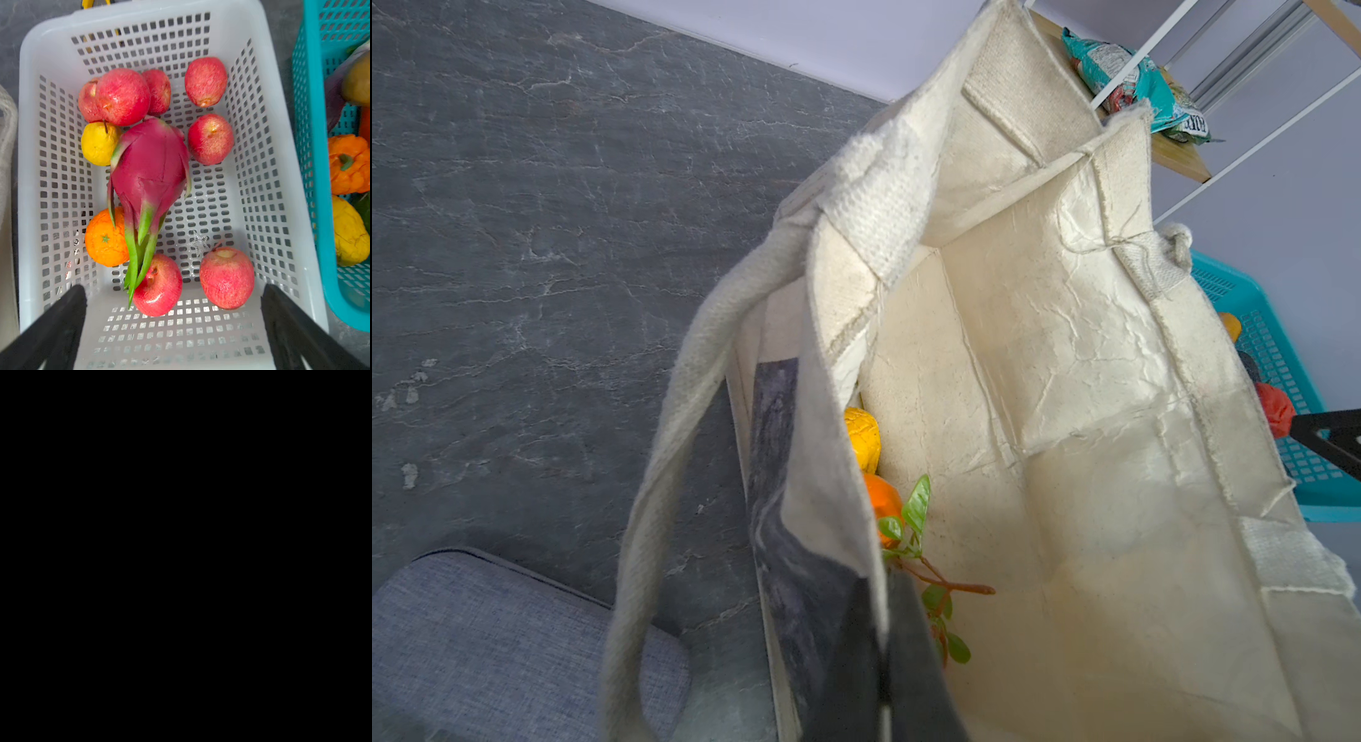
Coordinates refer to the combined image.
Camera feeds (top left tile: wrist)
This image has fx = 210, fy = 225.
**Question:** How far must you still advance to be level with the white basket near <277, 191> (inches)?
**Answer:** 4.4 in

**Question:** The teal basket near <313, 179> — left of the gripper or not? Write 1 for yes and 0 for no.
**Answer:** 0

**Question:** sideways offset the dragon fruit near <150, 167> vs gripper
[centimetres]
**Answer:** Left by 2.1 cm

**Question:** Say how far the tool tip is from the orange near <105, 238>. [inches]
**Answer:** 6.3 in

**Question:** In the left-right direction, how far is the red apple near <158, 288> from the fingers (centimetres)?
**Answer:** Left by 1.4 cm

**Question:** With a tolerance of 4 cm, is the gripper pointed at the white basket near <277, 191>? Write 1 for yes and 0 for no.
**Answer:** 0

